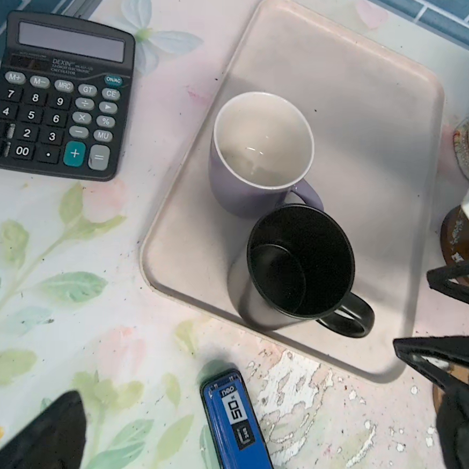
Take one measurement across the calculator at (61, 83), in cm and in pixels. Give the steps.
Real size ~ 14.8 cm
Endpoints: (44, 174), (75, 18)
Size in the image = sqrt((75 - 44)**2 + (174 - 18)**2) = 159 px
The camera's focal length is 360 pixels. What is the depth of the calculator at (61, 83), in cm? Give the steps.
Depth = focal length * real size / size in the image = 360 * 14.8 / 159 = 33.5 cm
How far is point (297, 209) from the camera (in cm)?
29.2
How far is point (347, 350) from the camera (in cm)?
34.4
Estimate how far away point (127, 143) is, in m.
0.370
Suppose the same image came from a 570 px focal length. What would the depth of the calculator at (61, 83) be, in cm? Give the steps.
Depth = focal length * real size / size in the image = 570 * 14.8 / 159 = 53.1 cm
